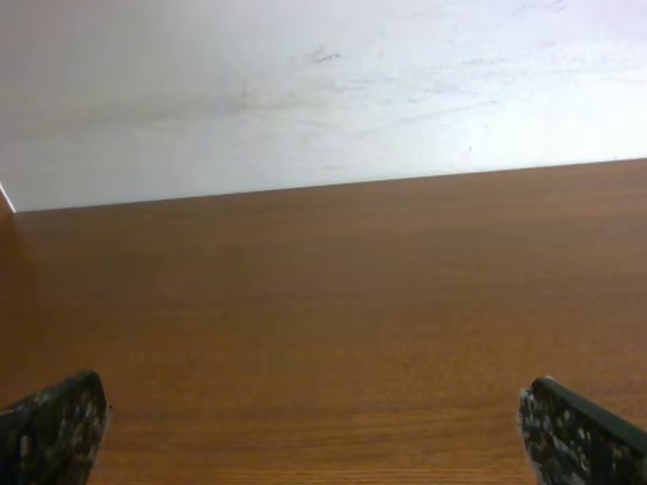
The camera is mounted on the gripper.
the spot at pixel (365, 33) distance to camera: 20.8in
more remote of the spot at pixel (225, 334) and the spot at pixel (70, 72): the spot at pixel (70, 72)
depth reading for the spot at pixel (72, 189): 25.9in
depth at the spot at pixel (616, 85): 21.3in
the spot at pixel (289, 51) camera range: 21.4in
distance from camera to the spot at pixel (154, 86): 22.7in
